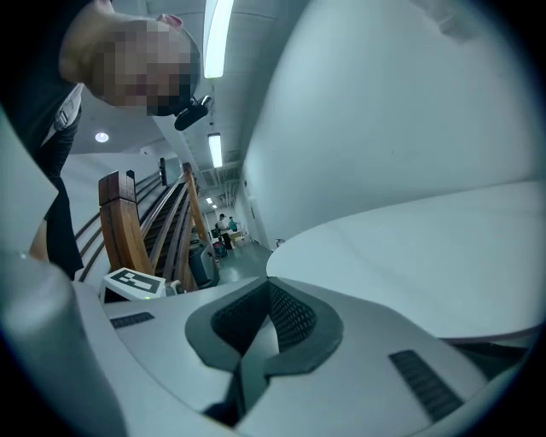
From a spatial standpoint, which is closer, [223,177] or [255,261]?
[255,261]

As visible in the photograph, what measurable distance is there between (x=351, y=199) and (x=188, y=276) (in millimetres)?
1770

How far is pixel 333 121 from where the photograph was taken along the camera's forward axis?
1.986 ft

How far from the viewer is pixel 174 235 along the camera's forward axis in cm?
108.3

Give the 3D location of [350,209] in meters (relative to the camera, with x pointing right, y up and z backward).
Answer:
(0.472, 0.045, -0.725)

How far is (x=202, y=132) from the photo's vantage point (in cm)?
189.4

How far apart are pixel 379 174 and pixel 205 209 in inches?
206.13

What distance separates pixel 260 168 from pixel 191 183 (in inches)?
58.22

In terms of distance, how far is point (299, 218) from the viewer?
137.0 centimetres

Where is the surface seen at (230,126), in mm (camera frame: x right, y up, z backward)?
(-789, 1660, -2024)

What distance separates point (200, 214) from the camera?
2401 mm

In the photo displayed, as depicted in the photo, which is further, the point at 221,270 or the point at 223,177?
the point at 223,177

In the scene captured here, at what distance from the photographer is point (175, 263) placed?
1129mm

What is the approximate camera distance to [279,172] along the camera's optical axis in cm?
146.7

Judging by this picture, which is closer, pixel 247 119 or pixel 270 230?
pixel 247 119

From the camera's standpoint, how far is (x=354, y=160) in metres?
0.591

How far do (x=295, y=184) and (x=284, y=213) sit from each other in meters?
0.537
